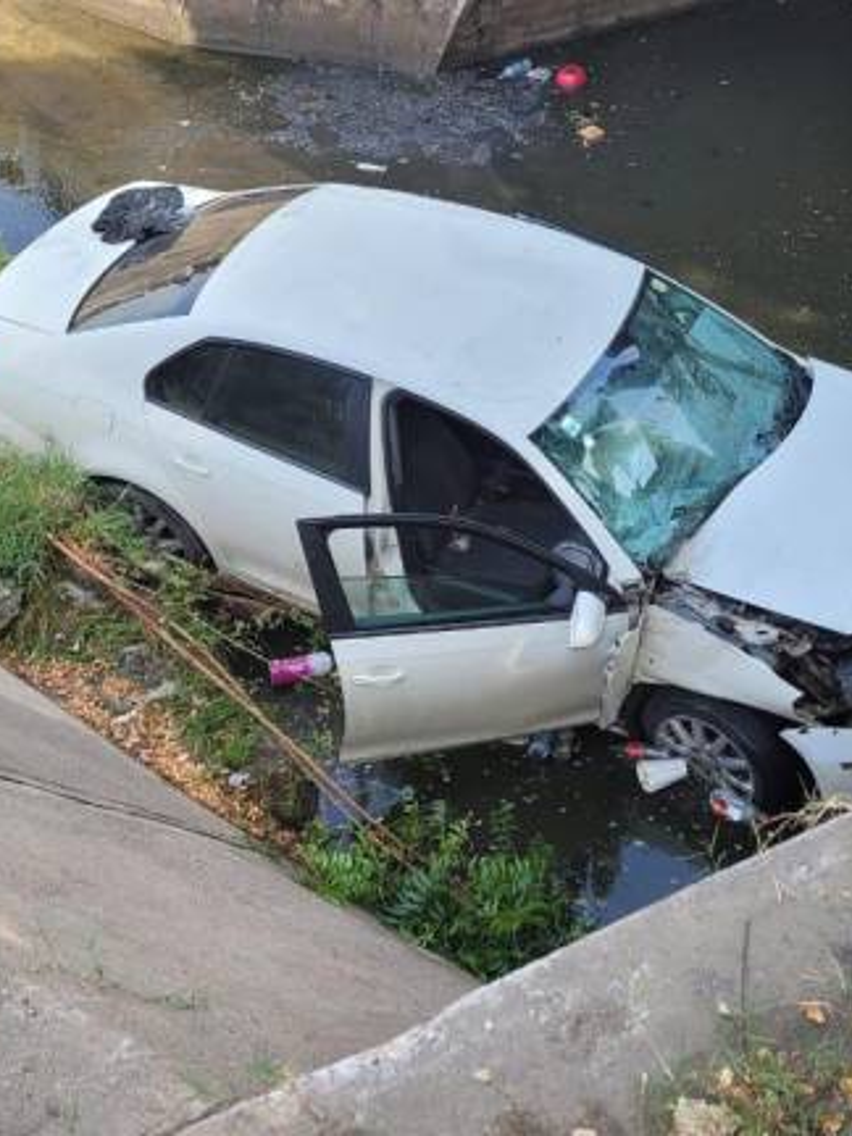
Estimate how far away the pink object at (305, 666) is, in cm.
571.5
